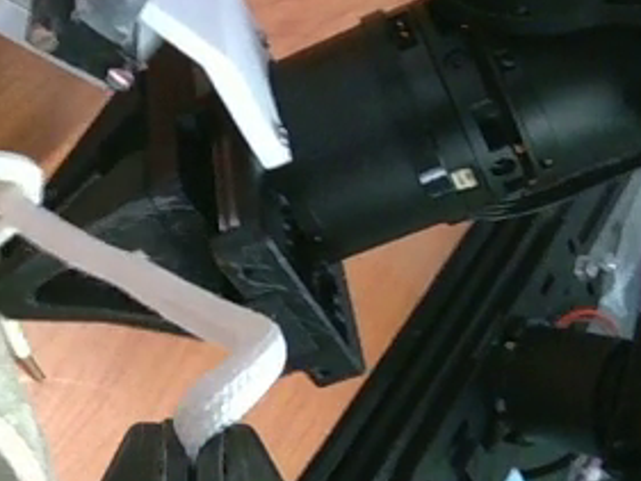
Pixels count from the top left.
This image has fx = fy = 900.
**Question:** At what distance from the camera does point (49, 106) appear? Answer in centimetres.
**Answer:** 30.8 cm.

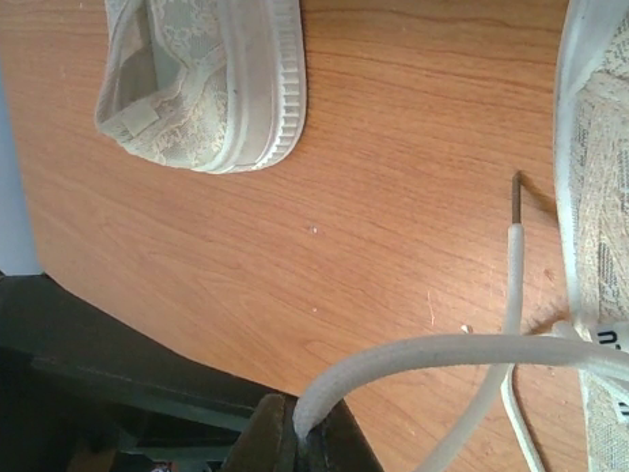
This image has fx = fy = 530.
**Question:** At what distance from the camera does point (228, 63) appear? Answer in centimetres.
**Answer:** 22.4 cm.

